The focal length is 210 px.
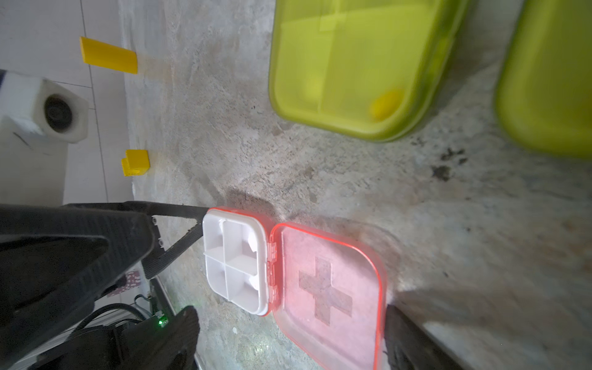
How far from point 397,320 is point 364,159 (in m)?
0.064

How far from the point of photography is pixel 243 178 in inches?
6.55

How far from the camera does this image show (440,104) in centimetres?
7.4

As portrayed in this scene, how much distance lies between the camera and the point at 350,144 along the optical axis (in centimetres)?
10.0

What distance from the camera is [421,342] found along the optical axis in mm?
70

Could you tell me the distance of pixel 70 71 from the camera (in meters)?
0.405

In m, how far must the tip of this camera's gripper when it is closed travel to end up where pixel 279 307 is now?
0.065

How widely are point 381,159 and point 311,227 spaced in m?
0.053

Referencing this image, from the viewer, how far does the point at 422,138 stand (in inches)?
3.12

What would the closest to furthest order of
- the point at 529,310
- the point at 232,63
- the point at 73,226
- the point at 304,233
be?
1. the point at 529,310
2. the point at 73,226
3. the point at 304,233
4. the point at 232,63

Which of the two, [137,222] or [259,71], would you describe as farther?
[259,71]

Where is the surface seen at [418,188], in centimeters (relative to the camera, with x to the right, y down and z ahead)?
(5.3, -0.3, 8.3)

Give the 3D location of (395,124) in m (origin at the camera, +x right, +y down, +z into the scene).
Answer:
(0.036, -0.022, 0.069)

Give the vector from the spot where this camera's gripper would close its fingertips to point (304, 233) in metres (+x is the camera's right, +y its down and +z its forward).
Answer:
(0.010, -0.029, 0.033)

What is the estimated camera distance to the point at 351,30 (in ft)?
0.236

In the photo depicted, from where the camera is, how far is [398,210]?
89 millimetres

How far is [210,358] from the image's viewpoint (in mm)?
270

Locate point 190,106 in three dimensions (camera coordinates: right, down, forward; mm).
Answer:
(-99, -87, 215)

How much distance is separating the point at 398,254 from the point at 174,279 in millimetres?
352

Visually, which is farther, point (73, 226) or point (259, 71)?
point (259, 71)

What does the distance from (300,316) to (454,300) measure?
91 mm

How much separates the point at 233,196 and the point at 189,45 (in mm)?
146

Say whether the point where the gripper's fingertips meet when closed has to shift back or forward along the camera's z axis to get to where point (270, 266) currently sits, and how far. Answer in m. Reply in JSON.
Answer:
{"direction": "forward", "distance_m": 0.051}

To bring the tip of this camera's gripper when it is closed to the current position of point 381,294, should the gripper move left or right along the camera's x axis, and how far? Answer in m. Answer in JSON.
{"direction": "right", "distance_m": 0.043}

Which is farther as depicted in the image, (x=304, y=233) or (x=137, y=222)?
(x=304, y=233)

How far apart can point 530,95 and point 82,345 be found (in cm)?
49.1

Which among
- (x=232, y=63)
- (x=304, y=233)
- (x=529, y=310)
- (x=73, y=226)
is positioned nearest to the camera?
(x=529, y=310)
